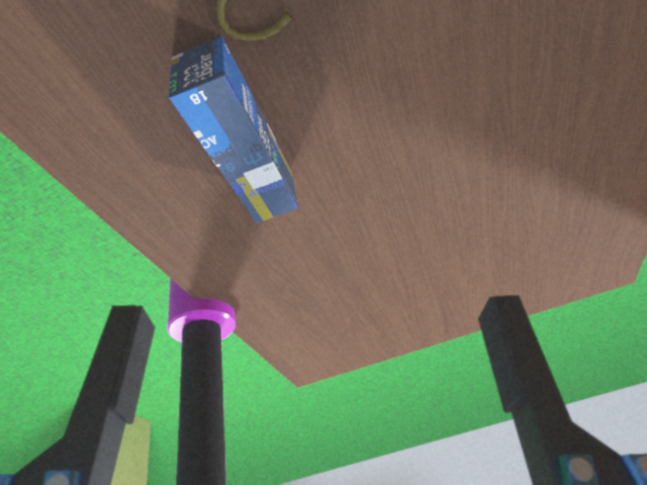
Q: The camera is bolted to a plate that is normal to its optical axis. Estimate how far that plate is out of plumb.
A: roughly 39°
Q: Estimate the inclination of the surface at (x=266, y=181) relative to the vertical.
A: roughly 90°
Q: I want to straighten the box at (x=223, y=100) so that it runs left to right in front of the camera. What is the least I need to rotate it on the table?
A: roughly 72°
